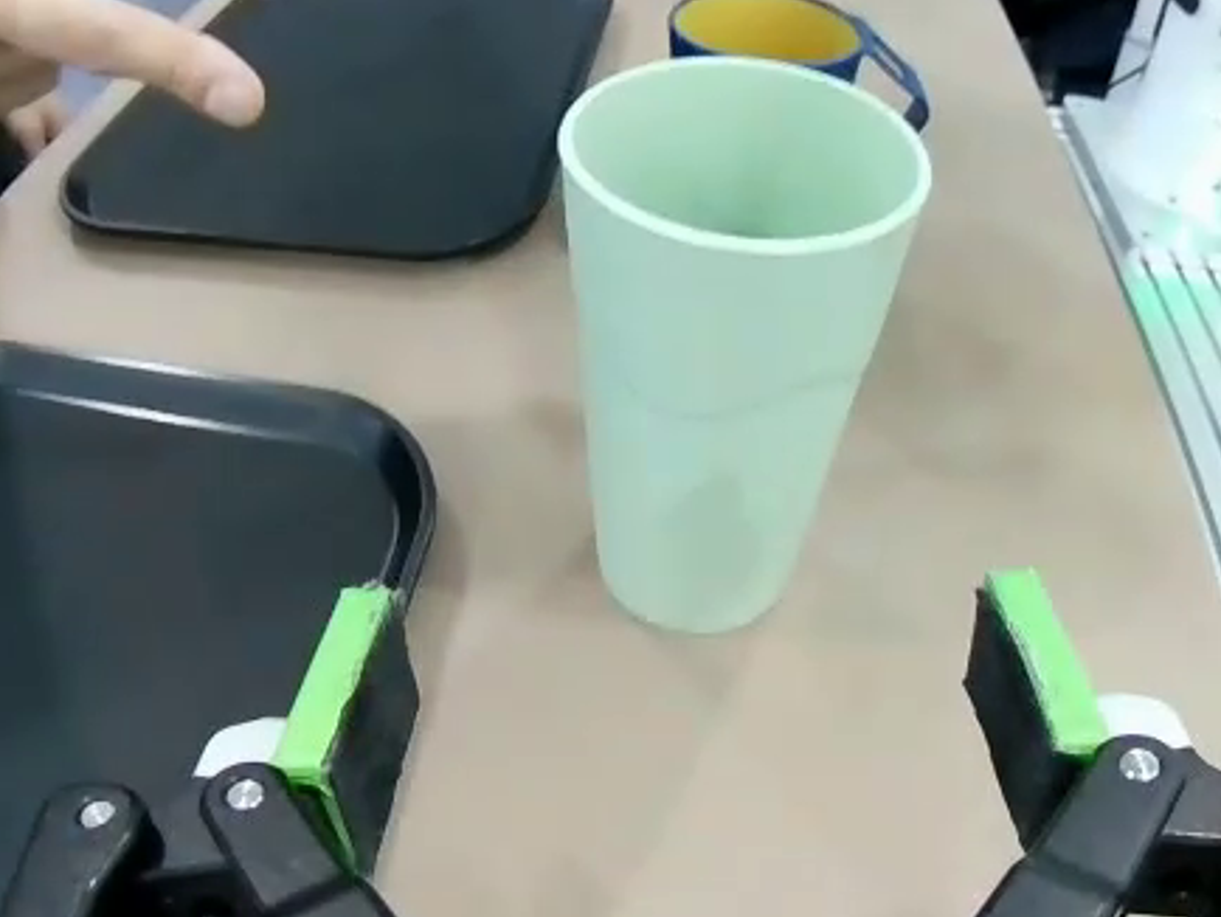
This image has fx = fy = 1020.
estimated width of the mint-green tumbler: 0.074 m
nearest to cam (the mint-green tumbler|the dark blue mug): The mint-green tumbler
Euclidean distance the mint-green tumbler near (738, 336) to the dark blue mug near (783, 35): 0.245 m
